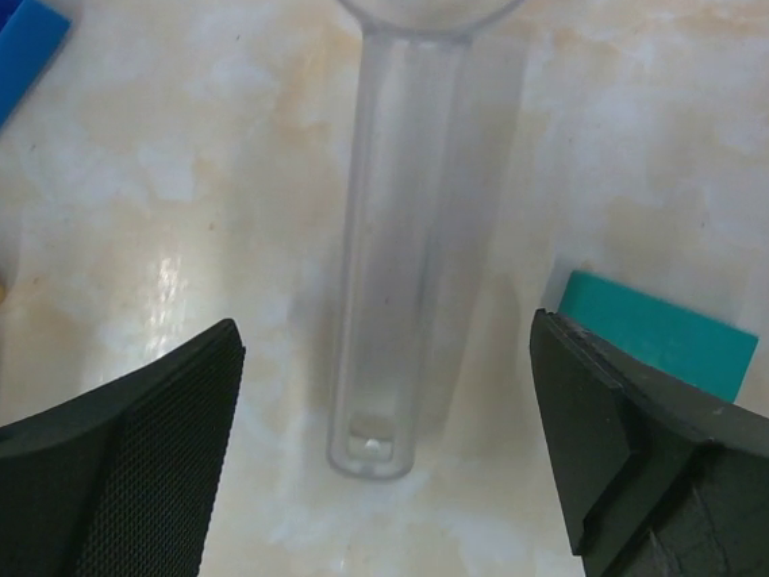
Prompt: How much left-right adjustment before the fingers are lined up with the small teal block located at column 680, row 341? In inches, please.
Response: Roughly 3.0 inches to the right.

